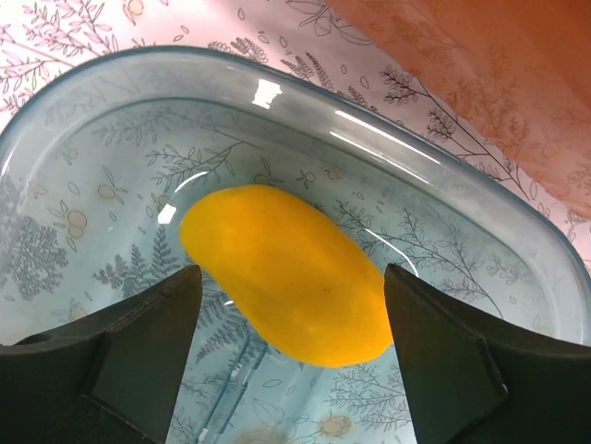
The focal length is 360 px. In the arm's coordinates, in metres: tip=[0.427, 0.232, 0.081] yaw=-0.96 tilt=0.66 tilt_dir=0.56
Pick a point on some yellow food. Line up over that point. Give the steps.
Yellow food: at (307, 287)
Going straight down, the gripper lands at: (292, 268)
Error right in the picture ≈ 0.006 m
Error up in the picture ≈ -0.008 m
Picture right, in the arm's axes = (cos(yaw), sin(yaw)) = (cos(-0.96), sin(-0.96)) = (0.574, -0.819)
Picture up, in the arm's axes = (-sin(yaw), cos(yaw)) = (0.819, 0.574)
Move = error right * picture right + error up * picture up = 0.006 * (0.574, -0.819) + (-0.008) * (0.819, 0.574) = (-0.003, -0.010) m
New position = tip + move = (0.427, 0.232) + (-0.003, -0.010) = (0.424, 0.222) m
Distance to move = sqrt((-0.003)^2 + (-0.010)^2) = 0.010 m
Already lined up (within 0.02 m)? 0.010 < 0.02, so yes
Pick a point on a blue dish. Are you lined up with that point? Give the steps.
Blue dish: at (142, 131)
Going straight down, the gripper lands at: (292, 268)
Error right in the picture ≈ -0.079 m
Error up in the picture ≈ 0.059 m
Picture right, in the arm's axes = (cos(yaw), sin(yaw)) = (cos(-0.96), sin(-0.96)) = (0.574, -0.819)
Picture up, in the arm's axes = (-sin(yaw), cos(yaw)) = (0.819, 0.574)
Move = error right * picture right + error up * picture up = -0.079 * (0.574, -0.819) + 0.059 * (0.819, 0.574) = (0.003, 0.099) m
New position = tip + move = (0.427, 0.232) + (0.003, 0.099) = (0.430, 0.331) m
Distance to move = sqrt(0.003^2 + 0.099^2) = 0.099 m
Lined up (within 0.02 m)? 0.099 >= 0.02, so no
